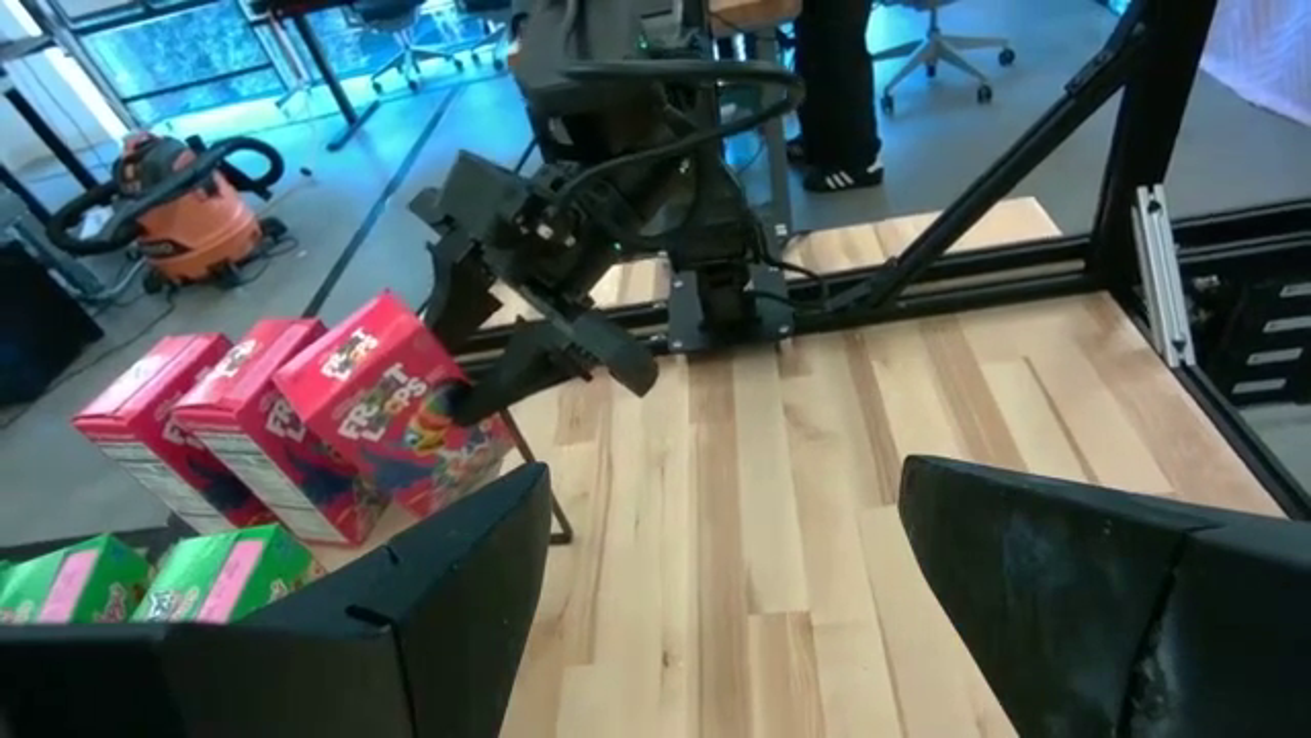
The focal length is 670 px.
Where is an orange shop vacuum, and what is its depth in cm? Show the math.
Pixel: (171, 193)
Edges: (166, 138), (166, 285)
Apparent size = 285 - 138 = 147 px
Real size ≈ 68.1 cm
Distance = focal length × real size / apparent size = 670 × 68.1 / 147 = 310.4 cm
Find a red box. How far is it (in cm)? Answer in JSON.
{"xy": [125, 421], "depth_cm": 32.8}
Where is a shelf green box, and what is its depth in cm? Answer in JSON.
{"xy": [234, 570], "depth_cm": 23.9}
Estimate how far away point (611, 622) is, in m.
0.495
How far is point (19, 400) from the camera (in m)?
2.635
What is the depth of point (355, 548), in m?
0.394
